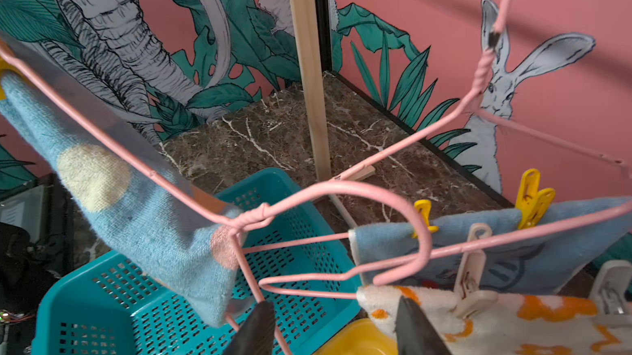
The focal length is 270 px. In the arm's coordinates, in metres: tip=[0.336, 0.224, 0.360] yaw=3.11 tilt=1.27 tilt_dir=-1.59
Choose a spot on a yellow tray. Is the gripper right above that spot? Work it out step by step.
Yellow tray: pixel (360, 353)
Going straight down, the gripper lands: below the picture
Error right in the picture ≈ 0.028 m
Error up in the picture ≈ 0.063 m
Picture right, in the arm's axes = (cos(yaw), sin(yaw)) = (cos(3.11), sin(3.11)) = (-1.000, 0.032)
Picture up, in the arm's axes = (-sin(yaw), cos(yaw)) = (-0.032, -1.000)
Move = error right × picture right + error up × picture up = 0.028 × (-1.000, 0.032) + 0.063 × (-0.032, -1.000) = (-0.030, -0.062) m
New position = tip + move = (0.336, 0.224) + (-0.030, -0.062) = (0.306, 0.162) m
Length of the move = √((-0.030)² + (-0.062)²) = 0.069 m
Lined up (within 0.02 m)? 0.069 ≥ 0.02, so no
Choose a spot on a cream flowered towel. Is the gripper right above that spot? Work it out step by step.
Cream flowered towel: pixel (534, 345)
Going straight down, the gripper lands: below the picture
Error right in the picture ≈ 0.144 m
Error up in the picture ≈ 0.025 m
Picture right, in the arm's axes = (cos(yaw), sin(yaw)) = (cos(3.11), sin(3.11)) = (-1.000, 0.032)
Picture up, in the arm's axes = (-sin(yaw), cos(yaw)) = (-0.032, -1.000)
Move = error right × picture right + error up × picture up = 0.144 × (-1.000, 0.032) + 0.025 × (-0.032, -1.000) = (-0.145, -0.020) m
New position = tip + move = (0.336, 0.224) + (-0.145, -0.020) = (0.191, 0.204) m
Length of the move = √((-0.145)² + (-0.020)²) = 0.146 m
Lined up (within 0.02 m)? 0.146 ≥ 0.02, so no
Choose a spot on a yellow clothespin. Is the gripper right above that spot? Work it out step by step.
Yellow clothespin: pixel (534, 200)
Going straight down, the gripper lands: below the picture
Error right in the picture ≈ 0.185 m
Error up in the picture ≈ 0.129 m
Picture right, in the arm's axes = (cos(yaw), sin(yaw)) = (cos(3.11), sin(3.11)) = (-1.000, 0.032)
Picture up, in the arm's axes = (-sin(yaw), cos(yaw)) = (-0.032, -1.000)
Move = error right × picture right + error up × picture up = 0.185 × (-1.000, 0.032) + 0.129 × (-0.032, -1.000) = (-0.189, -0.123) m
New position = tip + move = (0.336, 0.224) + (-0.189, -0.123) = (0.147, 0.101) m
Length of the move = √((-0.189)² + (-0.123)²) = 0.225 m
Lined up (within 0.02 m)? 0.225 ≥ 0.02, so no
